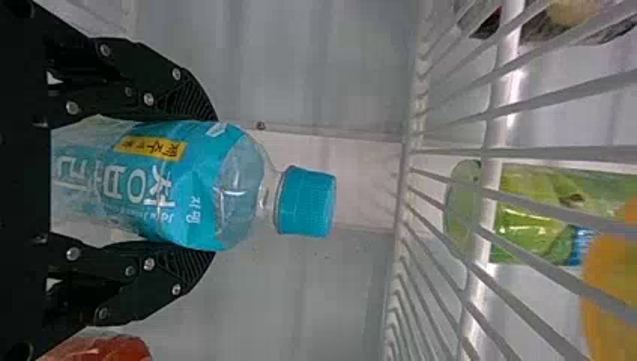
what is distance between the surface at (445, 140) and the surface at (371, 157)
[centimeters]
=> around 7.6 cm
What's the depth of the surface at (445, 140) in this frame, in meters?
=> around 0.324 m
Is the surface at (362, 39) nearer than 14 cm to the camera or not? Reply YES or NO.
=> NO
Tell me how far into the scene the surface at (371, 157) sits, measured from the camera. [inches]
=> around 12.5 in
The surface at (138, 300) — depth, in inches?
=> around 4.8 in
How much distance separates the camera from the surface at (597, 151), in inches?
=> around 3.2 in
